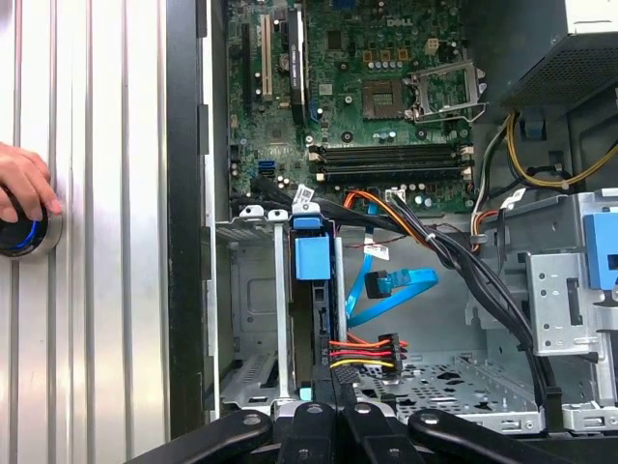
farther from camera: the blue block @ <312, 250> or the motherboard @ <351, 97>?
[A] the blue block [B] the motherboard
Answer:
[B] the motherboard
